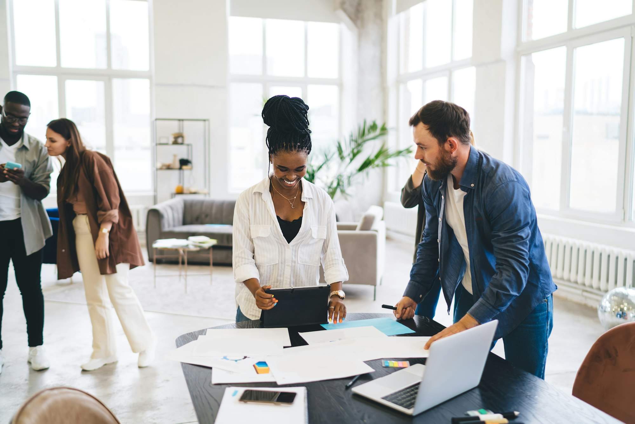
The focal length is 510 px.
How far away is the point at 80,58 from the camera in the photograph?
804 cm

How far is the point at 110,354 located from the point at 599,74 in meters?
4.83

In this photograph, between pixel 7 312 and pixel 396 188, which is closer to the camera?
pixel 7 312

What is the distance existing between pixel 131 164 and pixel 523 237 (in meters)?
7.70

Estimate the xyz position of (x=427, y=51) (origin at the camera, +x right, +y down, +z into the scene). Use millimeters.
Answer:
(1696, -2472, 7824)

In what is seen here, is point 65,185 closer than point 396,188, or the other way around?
point 65,185

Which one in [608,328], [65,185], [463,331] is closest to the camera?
[463,331]

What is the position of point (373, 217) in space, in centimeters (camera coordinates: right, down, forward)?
(56, 6, 509)

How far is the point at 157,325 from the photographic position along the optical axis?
414 centimetres

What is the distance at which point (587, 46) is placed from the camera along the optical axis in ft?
16.3

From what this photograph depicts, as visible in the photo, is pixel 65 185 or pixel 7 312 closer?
pixel 65 185

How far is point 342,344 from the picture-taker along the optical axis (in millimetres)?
1597

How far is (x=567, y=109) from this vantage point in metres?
5.16

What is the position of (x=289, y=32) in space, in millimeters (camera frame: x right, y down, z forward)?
(-477, -3083, 8742)

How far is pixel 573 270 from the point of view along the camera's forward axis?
4781mm

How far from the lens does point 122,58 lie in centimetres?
816

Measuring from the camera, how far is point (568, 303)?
4.84 m

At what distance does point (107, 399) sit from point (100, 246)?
33.8 inches

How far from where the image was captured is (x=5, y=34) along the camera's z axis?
7.58m

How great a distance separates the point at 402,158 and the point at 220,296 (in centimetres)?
446

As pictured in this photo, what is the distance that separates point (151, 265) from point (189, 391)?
5.44 m

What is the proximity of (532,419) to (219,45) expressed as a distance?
7793 mm

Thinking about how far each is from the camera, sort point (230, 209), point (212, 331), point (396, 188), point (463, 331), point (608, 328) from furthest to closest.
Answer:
point (396, 188), point (230, 209), point (608, 328), point (212, 331), point (463, 331)
